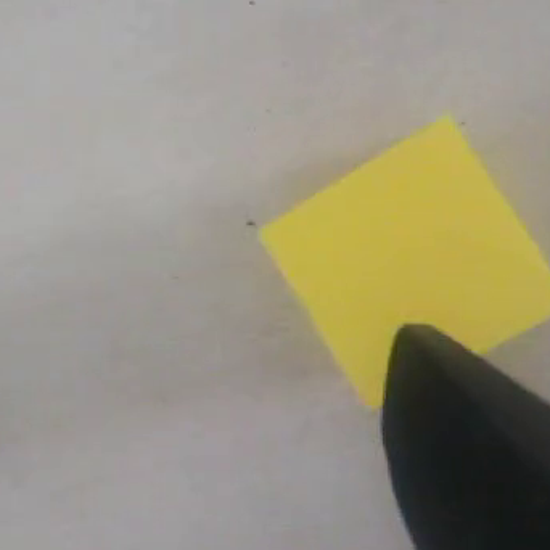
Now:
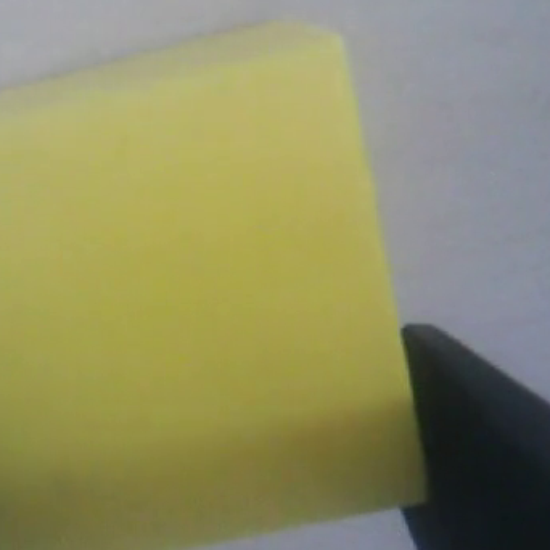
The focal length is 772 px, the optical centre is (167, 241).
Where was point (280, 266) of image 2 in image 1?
[495, 281]
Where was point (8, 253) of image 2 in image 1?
[366, 282]
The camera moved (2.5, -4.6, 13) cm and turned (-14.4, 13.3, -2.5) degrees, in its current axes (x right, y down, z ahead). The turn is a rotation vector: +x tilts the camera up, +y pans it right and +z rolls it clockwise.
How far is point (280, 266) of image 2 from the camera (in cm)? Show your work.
In image 1: (495, 281)
Lens distortion: small
Corrected for the turn = (495, 281) rotated by (14.4, -13.3, 2.5) degrees = (304, 98)
Disparity in y = 98 - 266 = -168 px
Pixels from centre = 98 - 241 = -143 px
Depth = (focal length · move down - pixels from centre · move ahead) / disparity = (772 · (-4.6) - (-143) · 13) / (-168) = (-3551.2 - (-1859)) / (-168) = -1692.2 / (-168) = 10.1 cm
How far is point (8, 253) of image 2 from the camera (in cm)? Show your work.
In image 1: (366, 282)
Lens distortion: small
Corrected for the turn = (366, 282) rotated by (14.4, -13.3, 2.5) degrees = (186, 92)
Disparity in x = 186 - 8 = 178 px
Pixels from centre = 186 - 167 = 19 px
Depth = (focal length · move right - pixels from centre · move ahead) / disparity = (772 · 2.5 - 19 · 13) / 178 = (1930 - 247) / 178 = 1683 / 178 = 9.5 cm
